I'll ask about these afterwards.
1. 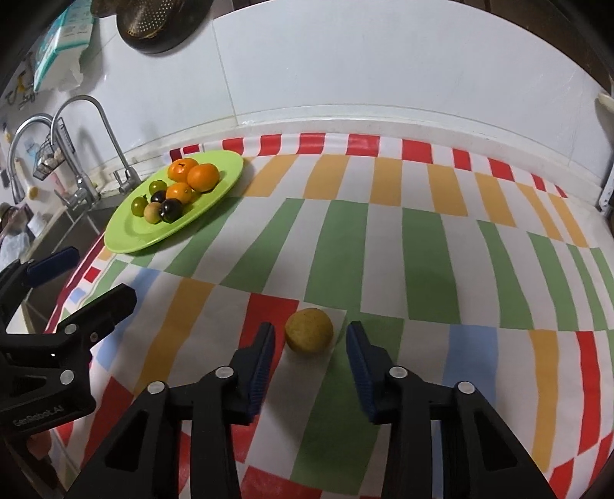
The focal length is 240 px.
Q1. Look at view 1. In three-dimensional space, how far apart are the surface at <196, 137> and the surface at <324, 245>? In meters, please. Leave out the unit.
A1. 0.343

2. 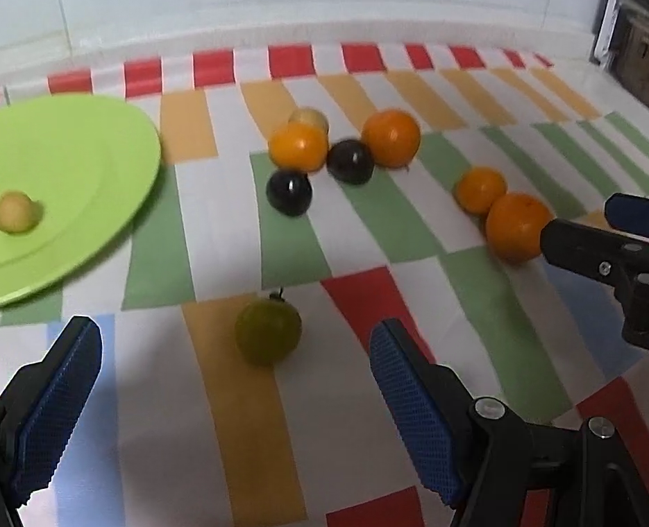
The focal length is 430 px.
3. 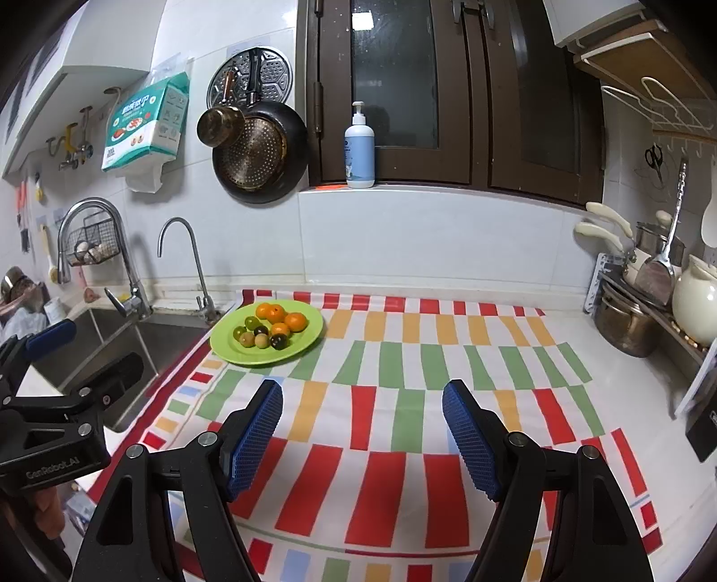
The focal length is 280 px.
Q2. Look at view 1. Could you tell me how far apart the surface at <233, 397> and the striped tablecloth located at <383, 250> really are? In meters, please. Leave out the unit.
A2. 0.147

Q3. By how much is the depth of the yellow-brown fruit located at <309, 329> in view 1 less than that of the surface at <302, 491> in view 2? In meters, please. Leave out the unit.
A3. 0.031

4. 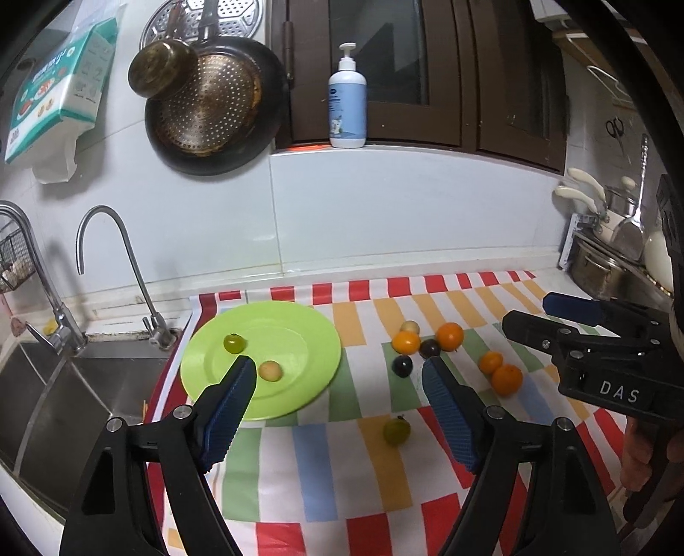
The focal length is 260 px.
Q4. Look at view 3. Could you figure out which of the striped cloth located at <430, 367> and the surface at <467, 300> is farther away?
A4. surface at <467, 300>

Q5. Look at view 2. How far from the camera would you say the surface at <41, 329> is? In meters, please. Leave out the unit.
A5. 0.173

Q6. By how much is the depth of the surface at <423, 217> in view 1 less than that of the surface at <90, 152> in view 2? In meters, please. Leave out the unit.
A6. 0.055

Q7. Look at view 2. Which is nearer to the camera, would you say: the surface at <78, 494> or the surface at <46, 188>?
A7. surface at <78, 494>

